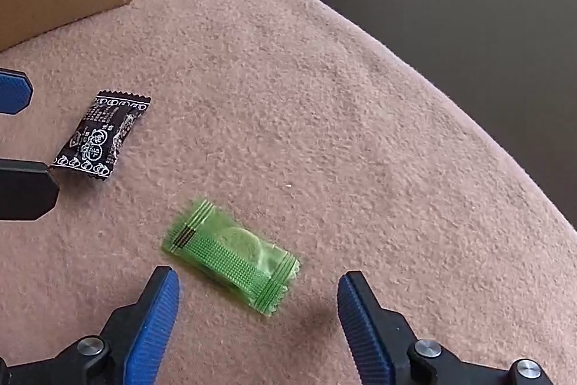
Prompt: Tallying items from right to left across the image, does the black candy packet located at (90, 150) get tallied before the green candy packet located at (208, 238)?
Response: no

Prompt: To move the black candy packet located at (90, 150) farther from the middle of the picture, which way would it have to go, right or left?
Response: left

